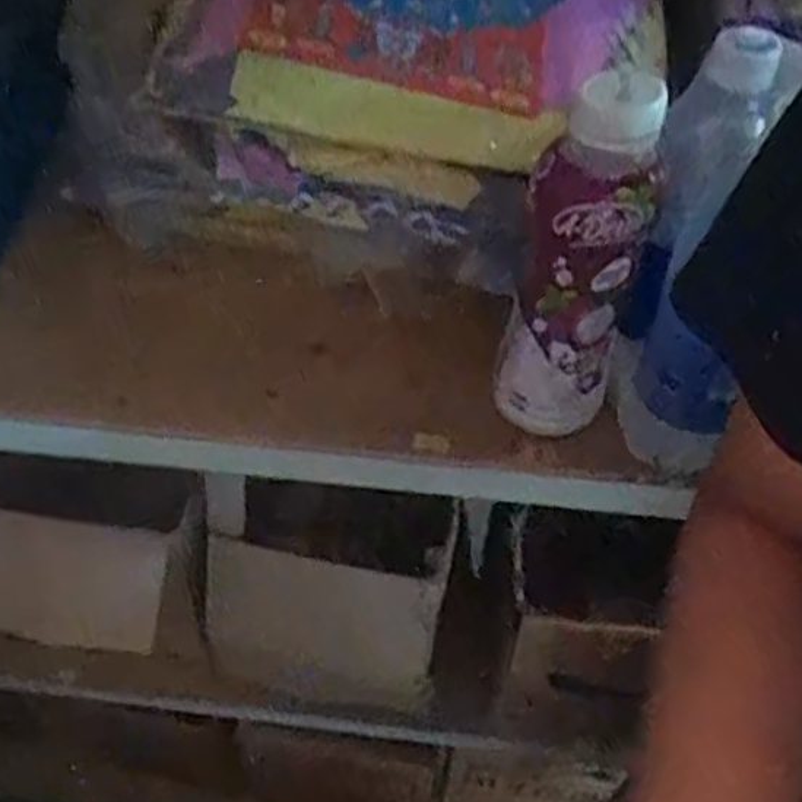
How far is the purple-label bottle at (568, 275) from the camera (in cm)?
45.6
